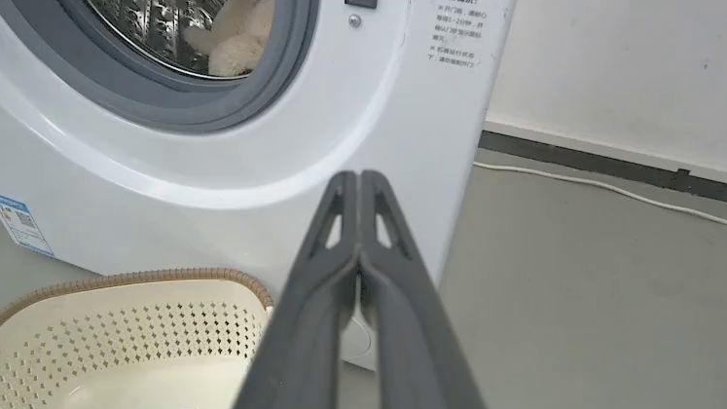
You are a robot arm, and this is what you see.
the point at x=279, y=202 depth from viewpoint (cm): 44
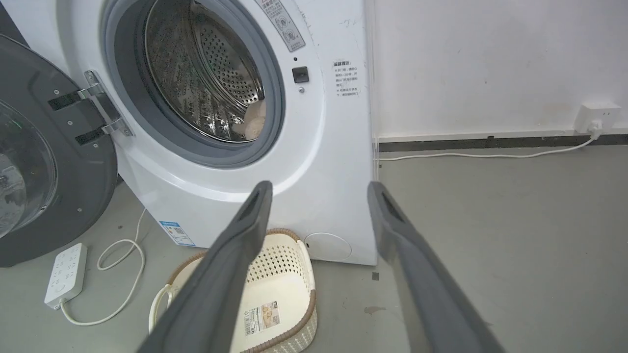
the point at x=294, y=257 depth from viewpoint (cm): 58
